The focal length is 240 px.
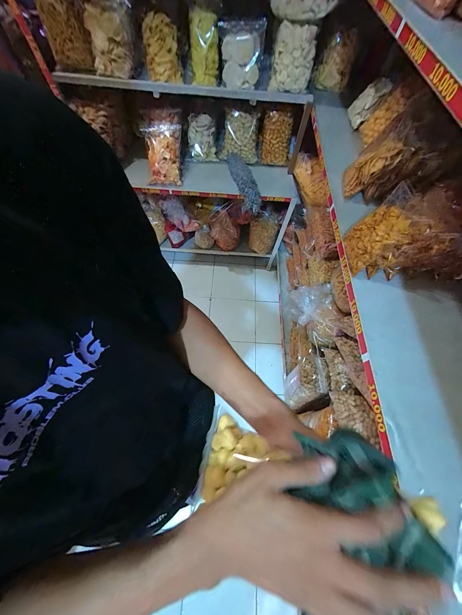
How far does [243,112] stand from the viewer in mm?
1093

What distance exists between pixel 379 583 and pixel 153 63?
1.47 m

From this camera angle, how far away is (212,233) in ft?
4.76

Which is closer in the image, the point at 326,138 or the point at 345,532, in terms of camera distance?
the point at 345,532

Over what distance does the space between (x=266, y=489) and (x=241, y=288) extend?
4.877 ft

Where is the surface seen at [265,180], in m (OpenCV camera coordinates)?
(0.170, -0.637, 1.198)

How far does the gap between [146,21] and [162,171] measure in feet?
1.59

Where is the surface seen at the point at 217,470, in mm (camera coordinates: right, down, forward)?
(-15, 190, 278)

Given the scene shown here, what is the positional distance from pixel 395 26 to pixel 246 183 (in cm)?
67.3

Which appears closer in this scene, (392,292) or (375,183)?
(392,292)

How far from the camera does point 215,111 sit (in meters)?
1.22

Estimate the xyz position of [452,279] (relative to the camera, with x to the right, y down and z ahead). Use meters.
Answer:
(0.588, -0.074, 0.636)

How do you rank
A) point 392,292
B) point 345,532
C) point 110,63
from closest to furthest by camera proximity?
point 345,532 < point 392,292 < point 110,63

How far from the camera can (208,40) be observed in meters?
0.86

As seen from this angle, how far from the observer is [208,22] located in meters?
0.83

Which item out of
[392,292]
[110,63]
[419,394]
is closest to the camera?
[419,394]

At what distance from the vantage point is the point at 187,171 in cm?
128.1

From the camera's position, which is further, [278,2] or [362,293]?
[278,2]

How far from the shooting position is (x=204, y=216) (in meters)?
1.55

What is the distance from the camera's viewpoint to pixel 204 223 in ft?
4.77

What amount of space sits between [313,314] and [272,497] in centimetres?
73.5

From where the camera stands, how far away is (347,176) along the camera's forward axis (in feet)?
2.53

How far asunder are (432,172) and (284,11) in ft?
2.42
